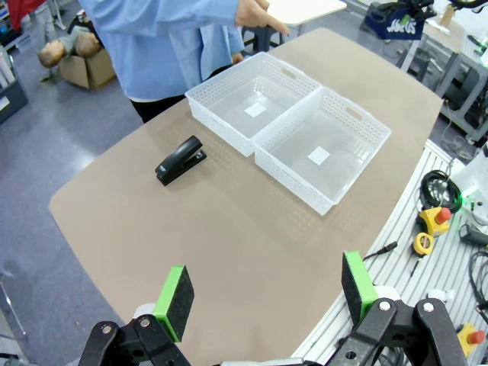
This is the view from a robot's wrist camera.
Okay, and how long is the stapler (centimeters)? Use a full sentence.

Along its longest axis, the stapler measures 11.7 cm.

